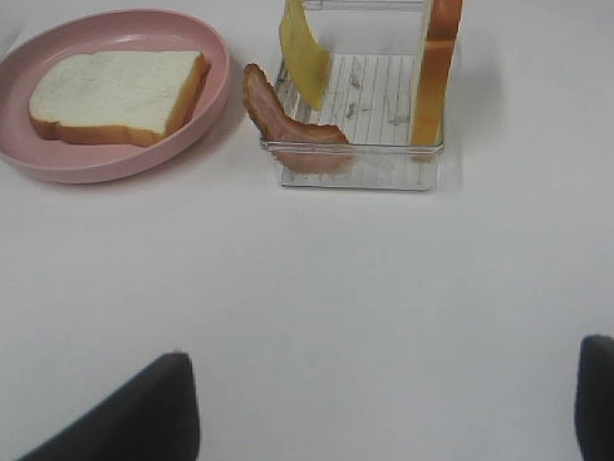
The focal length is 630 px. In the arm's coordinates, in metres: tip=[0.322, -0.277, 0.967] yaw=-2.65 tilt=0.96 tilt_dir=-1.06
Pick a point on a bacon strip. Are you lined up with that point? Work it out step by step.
Bacon strip: pixel (283, 122)
Where the gripper would land if it went straight down: below the image
Error right in the image ≈ -0.068 m
Error up in the image ≈ 0.273 m
Image right, in the arm's axes = (cos(yaw), sin(yaw)) = (cos(-2.65), sin(-2.65)) = (-0.882, -0.472)
Image up, in the arm's axes = (-sin(yaw), cos(yaw)) = (0.472, -0.882)
Move = error right × image right + error up × image up = -0.068 × (-0.882, -0.472) + 0.273 × (0.472, -0.882) = (0.189, -0.209) m
New position = tip + move = (0.322, -0.277) + (0.189, -0.209) = (0.511, -0.486) m
Distance to move = √(0.189² + (-0.209)²) = 0.282 m
Lined up (within 0.02 m)? 0.282 ≥ 0.02, so no
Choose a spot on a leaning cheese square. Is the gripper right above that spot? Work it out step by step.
Leaning cheese square: pixel (304, 53)
Where the gripper would land if it went straight down: below the image
Error right in the image ≈ -0.060 m
Error up in the image ≈ 0.375 m
Image right, in the arm's axes = (cos(yaw), sin(yaw)) = (cos(-2.65), sin(-2.65)) = (-0.882, -0.472)
Image up, in the arm's axes = (-sin(yaw), cos(yaw)) = (0.472, -0.882)
Move = error right × image right + error up × image up = -0.060 × (-0.882, -0.472) + 0.375 × (0.472, -0.882) = (0.230, -0.302) m
New position = tip + move = (0.322, -0.277) + (0.230, -0.302) = (0.552, -0.579) m
Distance to move = √(0.230² + (-0.302)²) = 0.380 m
Lined up (within 0.02 m)? 0.380 ≥ 0.02, so no
